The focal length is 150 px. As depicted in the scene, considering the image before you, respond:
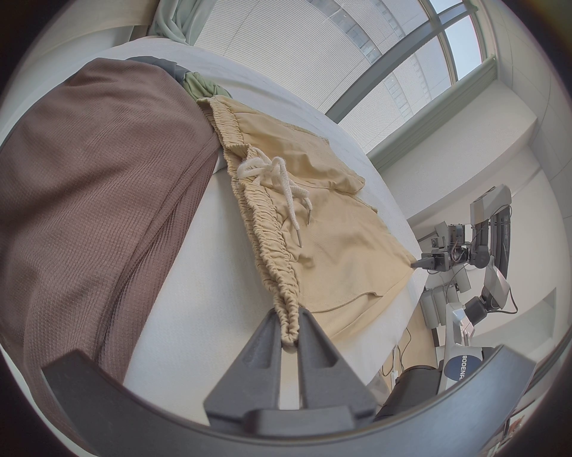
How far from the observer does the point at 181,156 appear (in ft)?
0.397

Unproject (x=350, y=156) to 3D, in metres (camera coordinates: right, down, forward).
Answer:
(0.331, -0.366, 0.703)

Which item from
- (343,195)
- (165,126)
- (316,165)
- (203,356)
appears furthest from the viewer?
(343,195)

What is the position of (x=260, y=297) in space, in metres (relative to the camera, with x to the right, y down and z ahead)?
(-0.023, 0.064, 0.135)

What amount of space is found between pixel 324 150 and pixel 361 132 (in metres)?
1.527

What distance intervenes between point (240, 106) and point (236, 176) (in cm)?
12.9

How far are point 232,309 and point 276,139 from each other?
0.196 meters

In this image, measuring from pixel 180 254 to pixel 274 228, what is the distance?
0.082m

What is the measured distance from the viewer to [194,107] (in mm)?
157

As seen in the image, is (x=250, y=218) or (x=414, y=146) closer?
(x=250, y=218)

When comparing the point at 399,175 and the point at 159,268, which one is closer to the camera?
the point at 159,268

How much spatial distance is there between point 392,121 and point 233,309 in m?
2.180

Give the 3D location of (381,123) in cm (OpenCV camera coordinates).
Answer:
(107.9, -118.6, 134.1)

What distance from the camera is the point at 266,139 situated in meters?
0.176

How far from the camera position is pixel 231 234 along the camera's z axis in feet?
0.491

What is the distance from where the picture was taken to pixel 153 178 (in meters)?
0.099

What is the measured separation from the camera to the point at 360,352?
0.547 feet

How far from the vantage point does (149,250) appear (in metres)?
0.089

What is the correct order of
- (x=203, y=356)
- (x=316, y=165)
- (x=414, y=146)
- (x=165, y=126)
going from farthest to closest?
(x=414, y=146) → (x=316, y=165) → (x=165, y=126) → (x=203, y=356)

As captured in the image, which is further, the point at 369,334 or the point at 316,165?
the point at 316,165

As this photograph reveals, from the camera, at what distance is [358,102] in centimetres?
110.4

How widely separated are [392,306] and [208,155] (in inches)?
16.72

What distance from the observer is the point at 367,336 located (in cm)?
18.9
